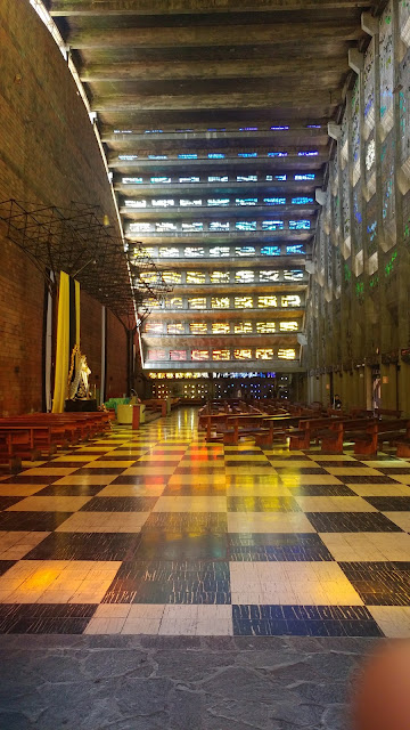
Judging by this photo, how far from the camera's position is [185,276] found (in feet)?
118

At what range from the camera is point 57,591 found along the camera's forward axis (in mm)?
3236

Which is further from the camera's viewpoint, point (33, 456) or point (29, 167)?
point (29, 167)

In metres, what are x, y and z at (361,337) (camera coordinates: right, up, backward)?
(6.65, 1.18, -21.42)

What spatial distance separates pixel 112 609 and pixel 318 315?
30.0 m

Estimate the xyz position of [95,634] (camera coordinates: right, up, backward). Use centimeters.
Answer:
(-58, -141, -265)

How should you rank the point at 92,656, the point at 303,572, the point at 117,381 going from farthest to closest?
the point at 117,381, the point at 303,572, the point at 92,656

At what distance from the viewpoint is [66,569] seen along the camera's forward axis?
3617 mm

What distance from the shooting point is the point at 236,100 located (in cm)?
2450

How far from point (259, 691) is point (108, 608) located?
1.15 meters

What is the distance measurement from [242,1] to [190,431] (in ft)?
49.1

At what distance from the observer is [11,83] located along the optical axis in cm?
1366

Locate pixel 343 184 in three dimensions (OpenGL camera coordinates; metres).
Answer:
(6.74, 8.79, -24.58)

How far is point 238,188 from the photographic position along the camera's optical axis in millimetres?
32688

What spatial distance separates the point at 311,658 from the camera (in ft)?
7.83

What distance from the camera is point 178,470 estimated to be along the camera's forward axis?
7.87m

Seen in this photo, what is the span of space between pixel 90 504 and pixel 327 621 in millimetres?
3446

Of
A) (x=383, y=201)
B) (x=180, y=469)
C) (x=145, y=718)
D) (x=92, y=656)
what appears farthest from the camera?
(x=383, y=201)

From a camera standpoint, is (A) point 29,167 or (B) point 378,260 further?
(B) point 378,260

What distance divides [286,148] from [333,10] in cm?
1039

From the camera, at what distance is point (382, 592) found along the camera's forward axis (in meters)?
3.17

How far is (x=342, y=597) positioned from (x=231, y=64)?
23.7 meters

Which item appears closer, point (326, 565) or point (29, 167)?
point (326, 565)
